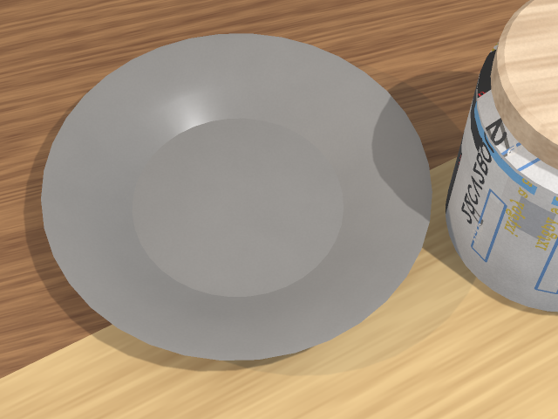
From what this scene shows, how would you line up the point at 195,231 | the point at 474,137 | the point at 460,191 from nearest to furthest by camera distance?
the point at 474,137 < the point at 460,191 < the point at 195,231

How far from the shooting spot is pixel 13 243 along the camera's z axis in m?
0.419

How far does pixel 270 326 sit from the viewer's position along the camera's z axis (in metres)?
0.386

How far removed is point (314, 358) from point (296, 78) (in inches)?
4.73

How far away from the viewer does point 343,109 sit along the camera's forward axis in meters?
0.440

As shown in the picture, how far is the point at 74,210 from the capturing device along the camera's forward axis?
40.9cm

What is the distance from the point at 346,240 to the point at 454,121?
7.8 cm

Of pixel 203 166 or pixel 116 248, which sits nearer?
pixel 116 248

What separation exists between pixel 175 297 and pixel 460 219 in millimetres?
109

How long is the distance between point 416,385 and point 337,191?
8.4cm

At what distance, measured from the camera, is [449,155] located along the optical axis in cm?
44.4

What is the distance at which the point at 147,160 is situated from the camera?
0.435 m

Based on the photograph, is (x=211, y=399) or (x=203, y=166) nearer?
(x=211, y=399)

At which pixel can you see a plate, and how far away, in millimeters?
(236, 196), 427 millimeters

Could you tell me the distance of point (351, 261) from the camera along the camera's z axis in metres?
0.405

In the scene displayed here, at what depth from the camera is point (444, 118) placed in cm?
45.4

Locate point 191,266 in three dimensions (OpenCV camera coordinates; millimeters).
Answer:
(-33, 22, 410)

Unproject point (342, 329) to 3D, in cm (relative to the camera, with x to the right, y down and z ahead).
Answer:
(2.2, 4.2, 38.0)
